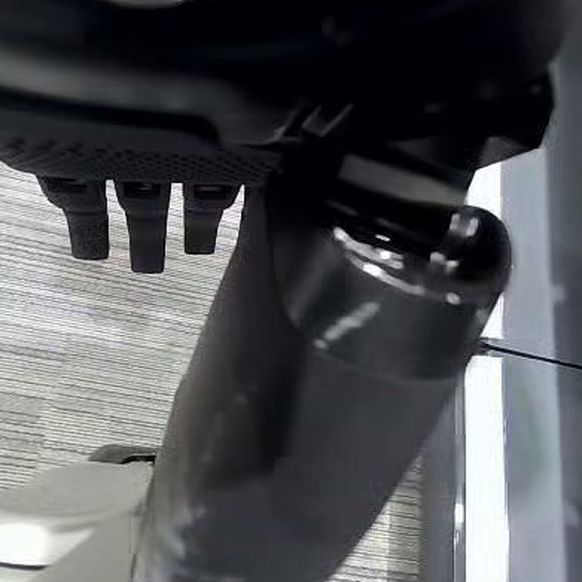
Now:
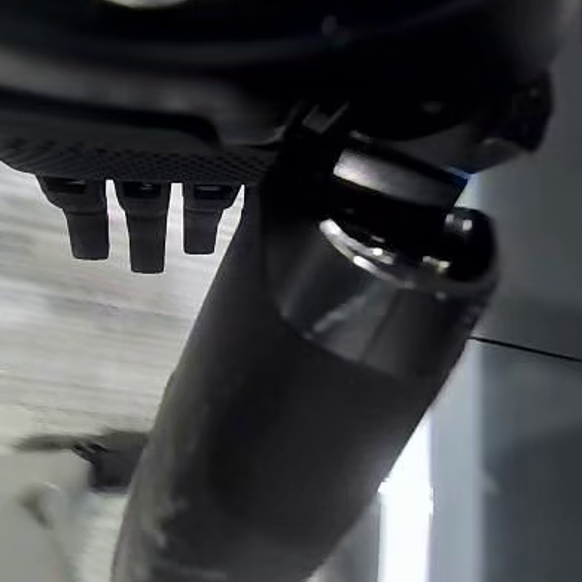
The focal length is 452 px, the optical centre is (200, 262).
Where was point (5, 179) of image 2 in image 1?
hidden
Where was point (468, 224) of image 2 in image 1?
on the gripper
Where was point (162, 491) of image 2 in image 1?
on the gripper
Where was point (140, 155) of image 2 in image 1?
on the gripper
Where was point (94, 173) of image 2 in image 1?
on the gripper
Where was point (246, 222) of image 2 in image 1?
on the gripper
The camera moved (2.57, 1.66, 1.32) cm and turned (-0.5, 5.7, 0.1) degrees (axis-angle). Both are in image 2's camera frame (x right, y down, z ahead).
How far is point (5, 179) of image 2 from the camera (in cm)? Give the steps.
Same point in image 1: hidden, so can't triangulate
Depth by eye ≈ 55.4 cm
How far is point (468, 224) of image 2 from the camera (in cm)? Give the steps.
Same point in image 1: it moves with the camera, so can't triangulate
Depth by eye ≈ 6.3 cm
